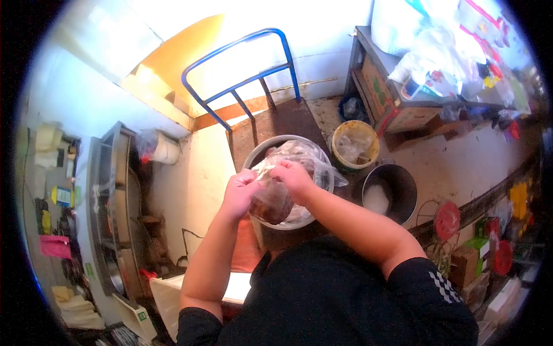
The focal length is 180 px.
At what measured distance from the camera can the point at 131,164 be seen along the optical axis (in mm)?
1271

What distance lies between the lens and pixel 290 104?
49.65 inches

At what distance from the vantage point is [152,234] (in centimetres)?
138.4

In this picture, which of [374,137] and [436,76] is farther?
[374,137]

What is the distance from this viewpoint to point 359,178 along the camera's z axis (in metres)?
1.30

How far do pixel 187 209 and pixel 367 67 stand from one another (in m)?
1.95

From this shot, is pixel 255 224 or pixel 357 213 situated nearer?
pixel 357 213

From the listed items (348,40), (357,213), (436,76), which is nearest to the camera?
(357,213)

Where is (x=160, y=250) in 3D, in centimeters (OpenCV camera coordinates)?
(-128.0, 80.1, 134.4)

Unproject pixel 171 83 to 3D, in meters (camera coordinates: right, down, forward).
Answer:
(-1.563, -1.206, 1.832)

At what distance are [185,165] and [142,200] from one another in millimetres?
633

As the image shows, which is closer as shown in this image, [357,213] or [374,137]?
[357,213]

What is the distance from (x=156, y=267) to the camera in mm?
1212

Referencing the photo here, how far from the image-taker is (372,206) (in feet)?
4.36

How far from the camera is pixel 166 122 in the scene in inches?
53.98

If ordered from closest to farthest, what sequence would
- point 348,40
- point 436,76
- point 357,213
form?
point 357,213
point 436,76
point 348,40

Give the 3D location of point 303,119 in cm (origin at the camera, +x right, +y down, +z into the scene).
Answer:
(13.1, -37.6, 124.2)

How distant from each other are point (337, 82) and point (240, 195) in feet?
4.52

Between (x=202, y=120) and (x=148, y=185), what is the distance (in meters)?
0.94

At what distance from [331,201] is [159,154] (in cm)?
172.3

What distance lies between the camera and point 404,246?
0.26 meters

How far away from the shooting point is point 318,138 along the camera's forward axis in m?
1.21

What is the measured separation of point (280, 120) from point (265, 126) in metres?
0.12
